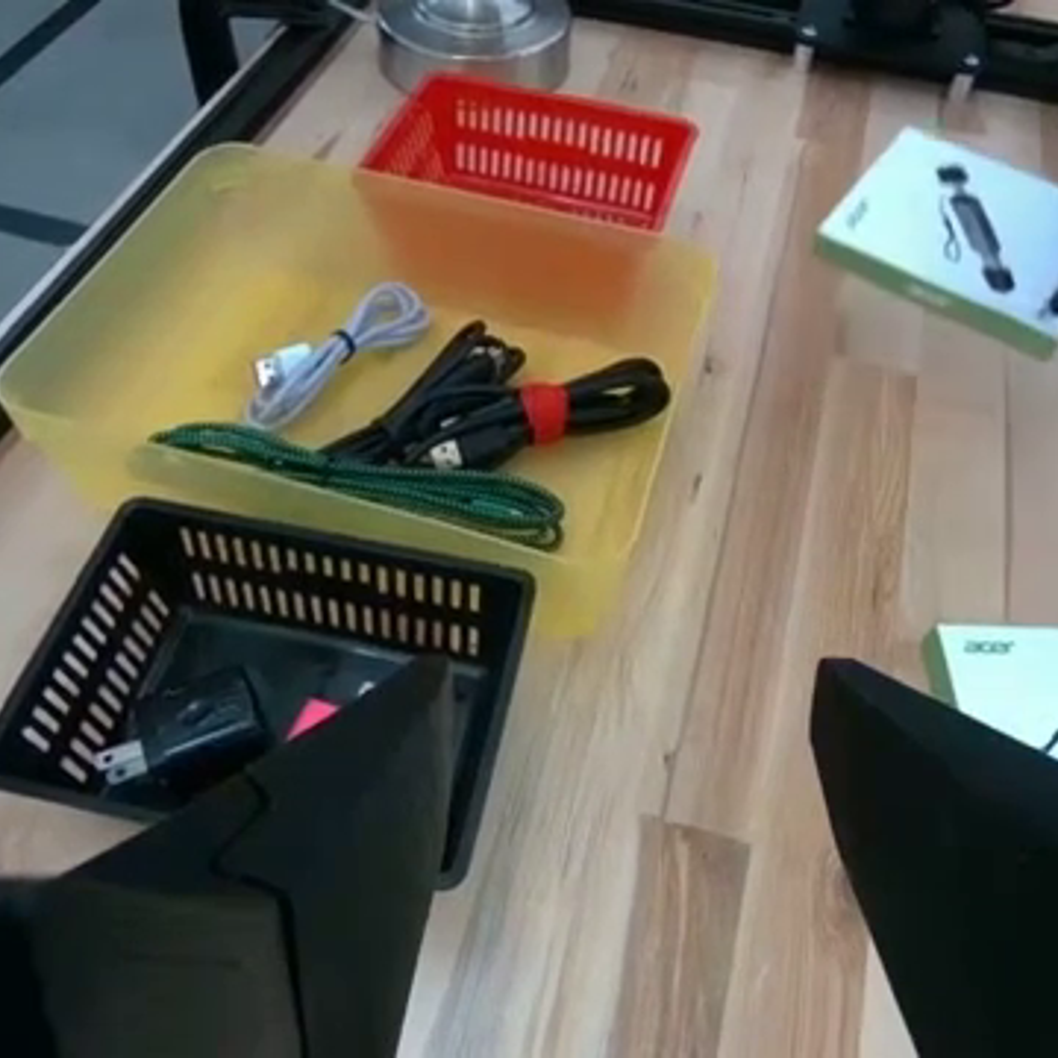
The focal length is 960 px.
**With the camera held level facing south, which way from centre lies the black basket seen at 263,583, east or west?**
east

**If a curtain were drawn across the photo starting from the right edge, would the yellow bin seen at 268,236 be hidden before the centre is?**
no

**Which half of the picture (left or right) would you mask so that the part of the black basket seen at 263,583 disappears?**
left

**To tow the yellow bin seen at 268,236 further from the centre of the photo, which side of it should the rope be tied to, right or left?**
left

